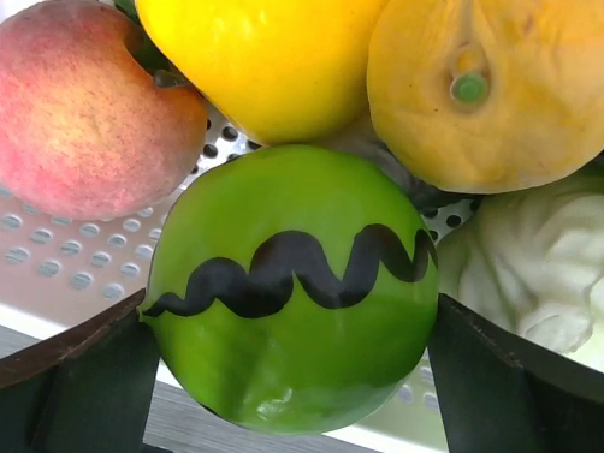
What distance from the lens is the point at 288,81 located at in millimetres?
122

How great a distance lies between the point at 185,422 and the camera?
293 mm

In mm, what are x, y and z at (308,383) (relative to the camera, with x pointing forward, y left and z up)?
(102, -1, -34)

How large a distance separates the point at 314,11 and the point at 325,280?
6.5cm

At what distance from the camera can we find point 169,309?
0.11m

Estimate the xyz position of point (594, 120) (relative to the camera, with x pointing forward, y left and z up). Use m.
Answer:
(0.093, -0.058, 0.021)

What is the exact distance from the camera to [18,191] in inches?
5.96

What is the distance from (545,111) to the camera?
95mm

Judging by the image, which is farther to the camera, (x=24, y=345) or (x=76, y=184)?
(x=24, y=345)

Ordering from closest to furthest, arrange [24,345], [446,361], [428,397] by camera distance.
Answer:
[446,361], [428,397], [24,345]

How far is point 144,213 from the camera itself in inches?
7.93

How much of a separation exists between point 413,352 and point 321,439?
20.7 centimetres

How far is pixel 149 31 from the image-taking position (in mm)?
127

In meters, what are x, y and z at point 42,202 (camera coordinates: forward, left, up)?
(0.153, 0.084, 0.008)

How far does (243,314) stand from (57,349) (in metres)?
0.04

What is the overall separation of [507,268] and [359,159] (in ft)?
0.19

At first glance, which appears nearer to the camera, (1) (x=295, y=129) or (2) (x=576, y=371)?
(2) (x=576, y=371)

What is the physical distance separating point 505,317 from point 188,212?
3.78 inches

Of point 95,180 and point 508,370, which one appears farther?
point 95,180

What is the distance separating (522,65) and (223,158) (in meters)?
0.14

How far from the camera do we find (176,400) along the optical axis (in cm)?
28.5

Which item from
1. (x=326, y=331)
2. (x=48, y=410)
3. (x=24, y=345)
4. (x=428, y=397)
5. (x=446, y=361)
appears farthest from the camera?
(x=24, y=345)

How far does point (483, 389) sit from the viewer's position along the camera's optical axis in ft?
0.33
